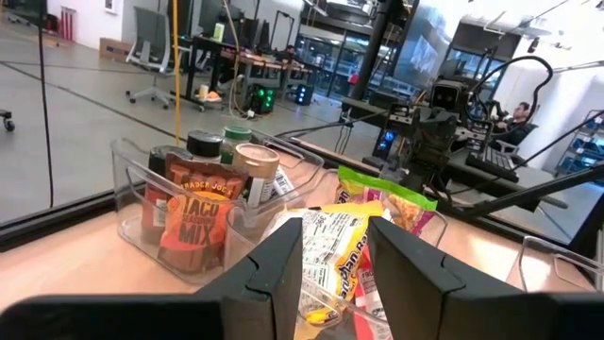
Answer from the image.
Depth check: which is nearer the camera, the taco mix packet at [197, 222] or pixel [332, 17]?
the taco mix packet at [197, 222]
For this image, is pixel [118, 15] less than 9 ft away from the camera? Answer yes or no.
no
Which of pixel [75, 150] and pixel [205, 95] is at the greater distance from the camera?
pixel [205, 95]
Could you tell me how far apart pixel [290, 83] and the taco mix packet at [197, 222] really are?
18.8 ft
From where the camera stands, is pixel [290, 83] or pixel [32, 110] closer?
pixel [32, 110]
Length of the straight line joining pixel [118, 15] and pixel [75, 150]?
15.1 ft
